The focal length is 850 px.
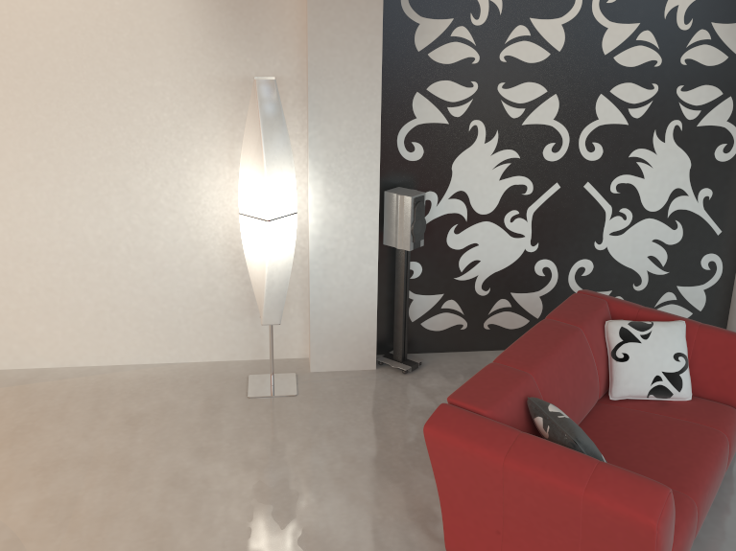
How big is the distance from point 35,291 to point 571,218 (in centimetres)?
324

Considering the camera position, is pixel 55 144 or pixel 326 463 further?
pixel 55 144

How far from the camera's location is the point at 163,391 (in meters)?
4.95

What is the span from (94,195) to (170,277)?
0.64 m

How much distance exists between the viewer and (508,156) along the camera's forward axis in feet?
16.6

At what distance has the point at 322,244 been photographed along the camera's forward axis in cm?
492

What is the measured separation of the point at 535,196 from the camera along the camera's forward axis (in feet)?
17.0

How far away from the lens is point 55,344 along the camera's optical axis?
517cm

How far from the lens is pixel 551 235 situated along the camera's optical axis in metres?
5.27

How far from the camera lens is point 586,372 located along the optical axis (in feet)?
13.0

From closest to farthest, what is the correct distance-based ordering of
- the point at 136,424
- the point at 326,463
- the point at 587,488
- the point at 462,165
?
the point at 587,488 < the point at 326,463 < the point at 136,424 < the point at 462,165

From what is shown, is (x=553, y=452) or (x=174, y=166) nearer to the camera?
(x=553, y=452)

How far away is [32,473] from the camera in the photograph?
416cm

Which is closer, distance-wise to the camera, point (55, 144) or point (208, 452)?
point (208, 452)

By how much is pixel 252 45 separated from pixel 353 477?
2380mm

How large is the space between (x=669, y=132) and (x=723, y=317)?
4.49ft

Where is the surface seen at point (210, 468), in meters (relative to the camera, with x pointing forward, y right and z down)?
(4.21, -0.77, 0.94)

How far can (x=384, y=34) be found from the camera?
4.74 meters

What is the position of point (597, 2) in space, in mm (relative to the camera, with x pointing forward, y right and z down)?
(4804, 1317, -1570)

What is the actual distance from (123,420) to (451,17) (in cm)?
285

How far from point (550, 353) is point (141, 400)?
2369 mm

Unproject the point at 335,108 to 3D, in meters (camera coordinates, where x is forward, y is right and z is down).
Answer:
(4.66, -0.18, -0.92)

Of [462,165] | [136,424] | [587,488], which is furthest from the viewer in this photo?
[462,165]
